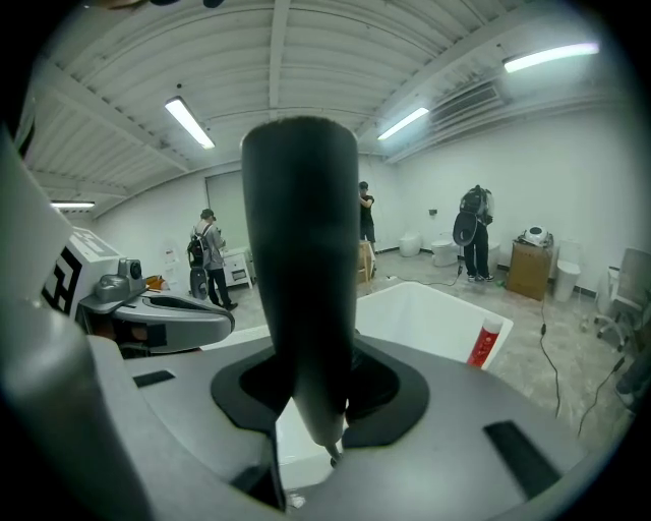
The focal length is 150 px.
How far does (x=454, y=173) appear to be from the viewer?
233.4cm

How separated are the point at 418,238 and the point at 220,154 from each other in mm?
4905

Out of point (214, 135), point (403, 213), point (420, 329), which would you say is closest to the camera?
point (420, 329)

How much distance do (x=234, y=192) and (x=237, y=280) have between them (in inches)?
77.62

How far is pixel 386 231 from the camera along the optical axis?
4.070 meters

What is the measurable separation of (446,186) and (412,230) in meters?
1.496

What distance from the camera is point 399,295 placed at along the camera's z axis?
3.391 feet

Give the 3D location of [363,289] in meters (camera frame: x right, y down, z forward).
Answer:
(0.568, 0.501, 2.286)

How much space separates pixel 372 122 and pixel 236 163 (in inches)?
115.99

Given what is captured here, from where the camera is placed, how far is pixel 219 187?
2.914m

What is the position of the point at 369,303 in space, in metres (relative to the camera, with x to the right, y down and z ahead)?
(0.287, 0.312, 0.975)

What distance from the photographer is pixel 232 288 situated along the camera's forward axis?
10.194ft

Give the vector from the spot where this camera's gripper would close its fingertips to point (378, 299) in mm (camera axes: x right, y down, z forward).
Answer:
(363, 239, 887)

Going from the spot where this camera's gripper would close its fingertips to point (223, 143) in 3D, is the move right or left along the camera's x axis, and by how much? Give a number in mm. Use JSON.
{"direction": "left", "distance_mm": 1939}

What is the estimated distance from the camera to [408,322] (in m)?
0.980

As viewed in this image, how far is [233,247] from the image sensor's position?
10.678 ft

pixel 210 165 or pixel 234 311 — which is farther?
pixel 210 165

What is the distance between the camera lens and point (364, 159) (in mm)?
3596

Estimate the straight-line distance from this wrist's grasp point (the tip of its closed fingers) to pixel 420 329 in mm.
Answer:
1095

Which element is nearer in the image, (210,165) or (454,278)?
(454,278)

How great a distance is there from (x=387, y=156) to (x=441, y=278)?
3451 millimetres

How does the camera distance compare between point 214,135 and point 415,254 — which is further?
point 415,254

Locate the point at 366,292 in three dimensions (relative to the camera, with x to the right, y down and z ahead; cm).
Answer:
(58.9, 52.4, 217.8)

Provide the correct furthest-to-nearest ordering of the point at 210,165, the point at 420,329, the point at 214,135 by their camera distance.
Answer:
1. the point at 210,165
2. the point at 214,135
3. the point at 420,329

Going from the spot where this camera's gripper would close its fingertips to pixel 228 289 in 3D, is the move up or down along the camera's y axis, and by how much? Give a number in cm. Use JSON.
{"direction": "down", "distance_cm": 67.7}

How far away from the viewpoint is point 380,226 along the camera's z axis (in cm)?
401.1

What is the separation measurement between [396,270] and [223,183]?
165.23 inches
